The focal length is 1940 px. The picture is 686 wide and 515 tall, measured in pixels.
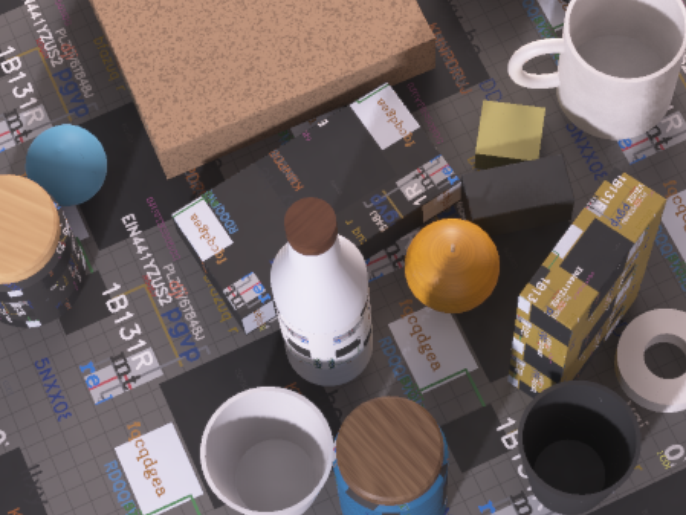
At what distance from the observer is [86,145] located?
4.363 feet

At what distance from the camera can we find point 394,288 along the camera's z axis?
1338mm

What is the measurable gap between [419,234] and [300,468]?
0.18 metres

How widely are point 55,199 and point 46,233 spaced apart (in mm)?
85

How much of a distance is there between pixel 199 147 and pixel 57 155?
9.9 cm

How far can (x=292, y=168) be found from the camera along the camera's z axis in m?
1.33

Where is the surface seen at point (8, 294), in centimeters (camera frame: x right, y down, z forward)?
(-22.0, 2.4, 126.7)

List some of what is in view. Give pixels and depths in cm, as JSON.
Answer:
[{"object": "block", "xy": [508, 135], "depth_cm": 134.6}, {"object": "box", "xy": [246, 3], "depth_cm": 136.6}, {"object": "jar", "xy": [391, 472], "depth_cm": 115.7}]

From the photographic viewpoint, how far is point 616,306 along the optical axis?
4.125ft

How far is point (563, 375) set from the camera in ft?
4.02

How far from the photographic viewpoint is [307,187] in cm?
132.7

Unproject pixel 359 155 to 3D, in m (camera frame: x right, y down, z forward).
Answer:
(0.012, -0.071, 1.334)

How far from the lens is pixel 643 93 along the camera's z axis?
4.271ft

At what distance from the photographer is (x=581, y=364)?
1.28m
